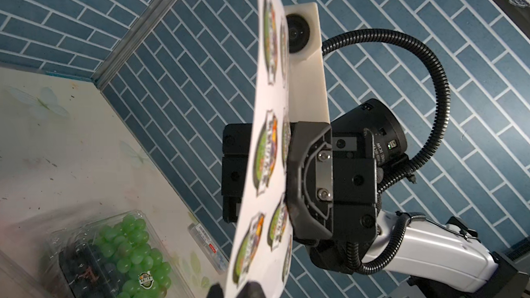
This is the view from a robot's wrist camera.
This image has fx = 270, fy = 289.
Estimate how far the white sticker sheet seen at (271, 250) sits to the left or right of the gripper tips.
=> Right by 1.5 cm.
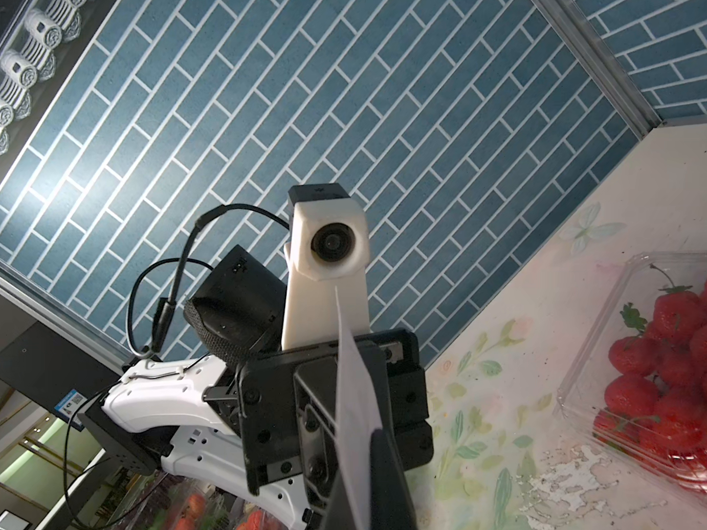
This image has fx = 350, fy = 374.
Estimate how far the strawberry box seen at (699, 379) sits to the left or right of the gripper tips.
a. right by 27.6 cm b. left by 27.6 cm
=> a
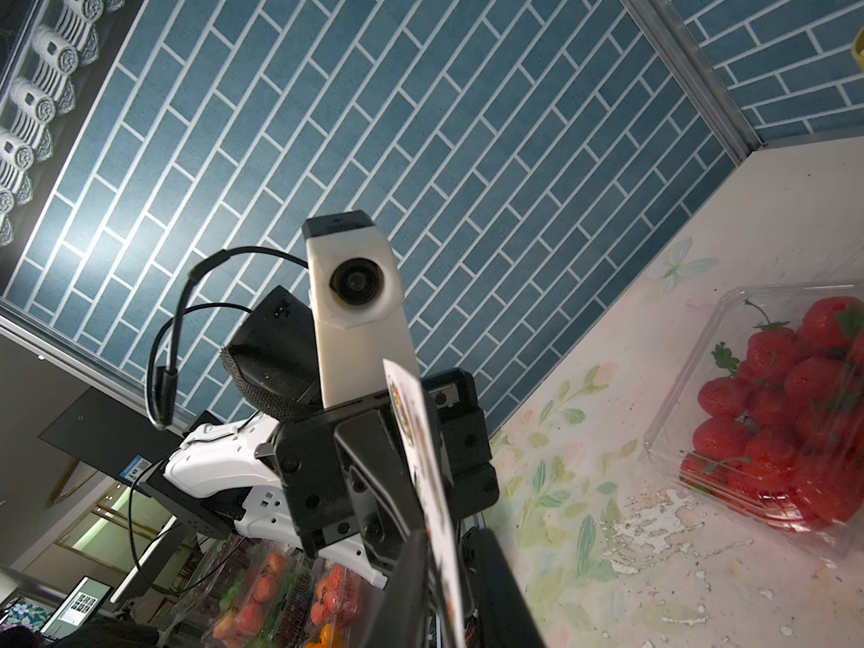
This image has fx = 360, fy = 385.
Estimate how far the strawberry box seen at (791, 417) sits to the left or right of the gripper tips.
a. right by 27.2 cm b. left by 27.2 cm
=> a
